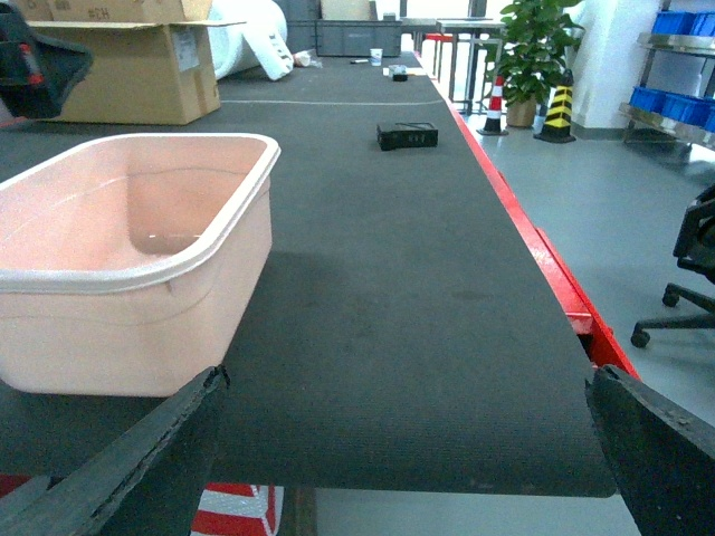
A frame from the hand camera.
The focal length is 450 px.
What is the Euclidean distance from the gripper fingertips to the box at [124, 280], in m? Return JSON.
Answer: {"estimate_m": 0.234}
